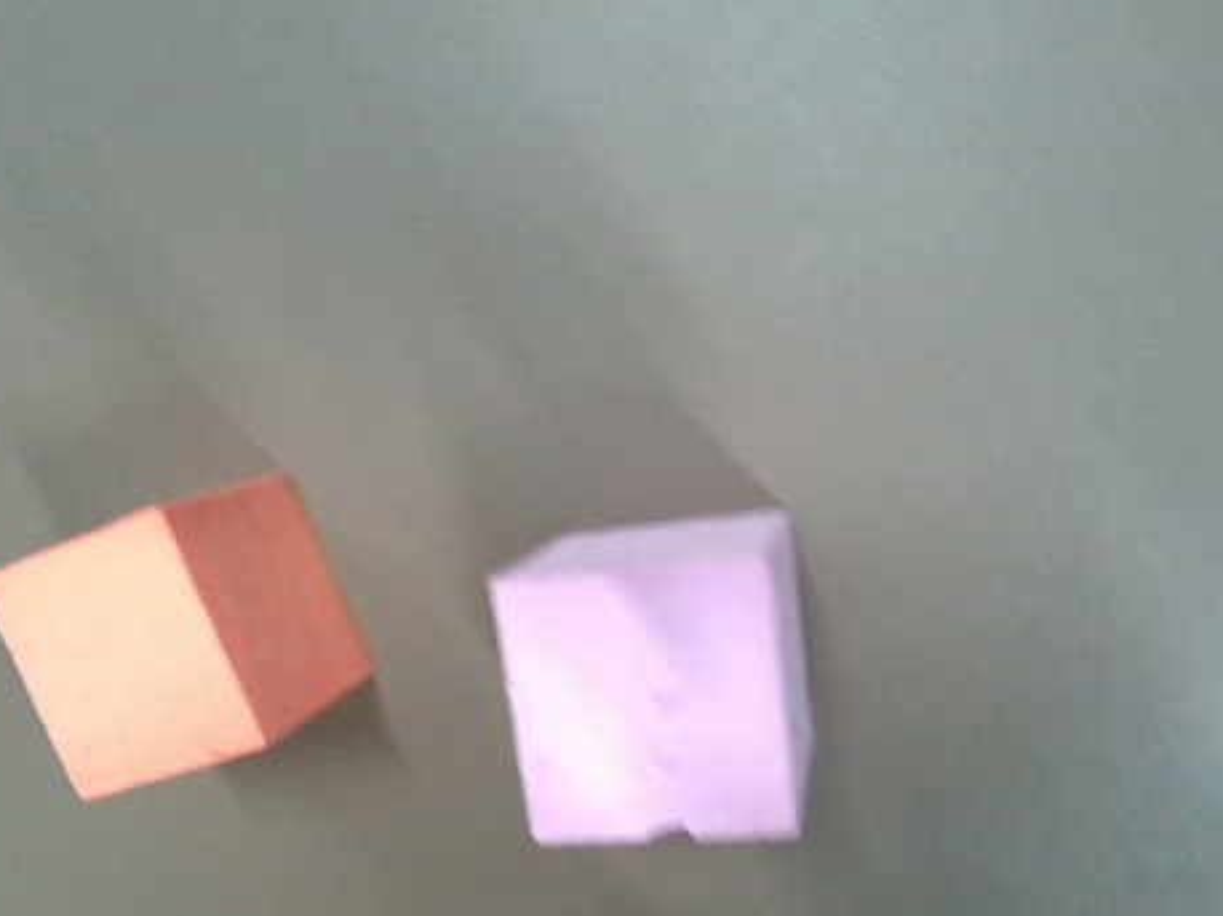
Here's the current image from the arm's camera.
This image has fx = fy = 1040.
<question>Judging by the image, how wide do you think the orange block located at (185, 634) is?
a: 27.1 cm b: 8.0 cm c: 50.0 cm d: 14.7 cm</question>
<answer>b</answer>
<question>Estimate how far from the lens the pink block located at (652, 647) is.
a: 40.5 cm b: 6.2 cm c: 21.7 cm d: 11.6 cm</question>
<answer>c</answer>
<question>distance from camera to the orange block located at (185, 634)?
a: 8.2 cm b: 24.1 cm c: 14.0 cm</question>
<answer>b</answer>
